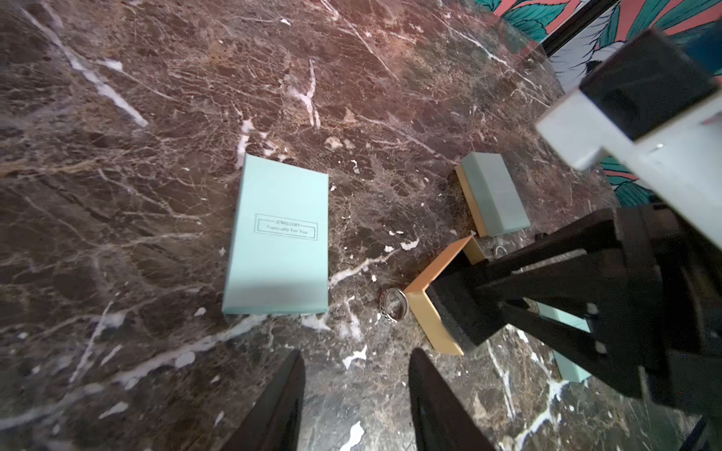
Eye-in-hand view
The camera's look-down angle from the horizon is 55 degrees.
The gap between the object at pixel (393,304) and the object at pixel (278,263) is 0.056 m.
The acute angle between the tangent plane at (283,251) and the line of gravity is 89 degrees.
